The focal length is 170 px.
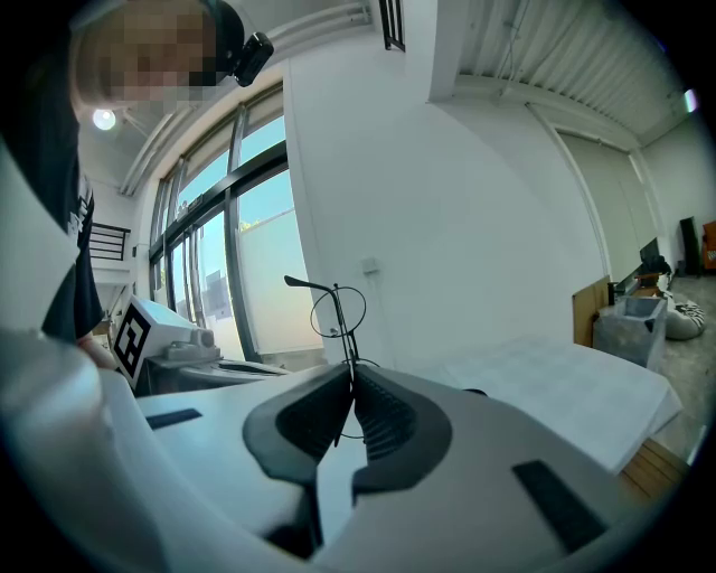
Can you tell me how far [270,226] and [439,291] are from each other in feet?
4.74

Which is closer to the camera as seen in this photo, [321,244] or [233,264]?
[321,244]

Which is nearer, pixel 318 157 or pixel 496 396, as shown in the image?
pixel 496 396

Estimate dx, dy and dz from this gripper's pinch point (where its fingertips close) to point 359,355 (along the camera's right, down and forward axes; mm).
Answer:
(32, 356, 798)

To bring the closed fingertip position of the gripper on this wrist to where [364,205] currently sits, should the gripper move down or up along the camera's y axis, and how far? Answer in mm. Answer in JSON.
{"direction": "up", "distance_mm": 498}

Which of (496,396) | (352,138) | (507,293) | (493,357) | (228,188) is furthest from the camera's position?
(228,188)

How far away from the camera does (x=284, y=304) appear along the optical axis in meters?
1.35

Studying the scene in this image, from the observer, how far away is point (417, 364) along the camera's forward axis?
840 mm

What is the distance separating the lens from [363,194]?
925 mm

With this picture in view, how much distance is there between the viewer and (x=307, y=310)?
51.61 inches

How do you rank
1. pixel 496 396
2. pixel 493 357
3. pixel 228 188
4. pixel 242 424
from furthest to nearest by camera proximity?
1. pixel 228 188
2. pixel 493 357
3. pixel 496 396
4. pixel 242 424

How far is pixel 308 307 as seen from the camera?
4.295 feet

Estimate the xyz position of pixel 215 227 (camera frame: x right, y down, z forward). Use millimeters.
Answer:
(-1584, -622, 1545)

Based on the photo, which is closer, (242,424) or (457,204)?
(242,424)

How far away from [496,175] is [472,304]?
2.723ft

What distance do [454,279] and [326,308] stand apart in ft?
2.35

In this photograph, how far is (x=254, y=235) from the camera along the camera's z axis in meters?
1.44

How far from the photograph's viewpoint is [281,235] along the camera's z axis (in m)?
1.36

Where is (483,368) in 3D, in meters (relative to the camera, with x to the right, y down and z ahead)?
(0.434, 0.291, 0.452)

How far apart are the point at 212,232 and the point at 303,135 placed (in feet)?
4.81

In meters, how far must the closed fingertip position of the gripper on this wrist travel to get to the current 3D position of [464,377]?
0.56

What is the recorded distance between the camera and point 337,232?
950mm

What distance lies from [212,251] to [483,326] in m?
2.50

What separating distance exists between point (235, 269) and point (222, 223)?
2.019 ft

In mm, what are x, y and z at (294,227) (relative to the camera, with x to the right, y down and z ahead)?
(-506, -460, 1336)

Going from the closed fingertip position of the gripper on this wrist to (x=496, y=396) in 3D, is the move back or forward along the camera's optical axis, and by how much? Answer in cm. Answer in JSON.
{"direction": "forward", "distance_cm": 20.9}

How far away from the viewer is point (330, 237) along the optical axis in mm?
957
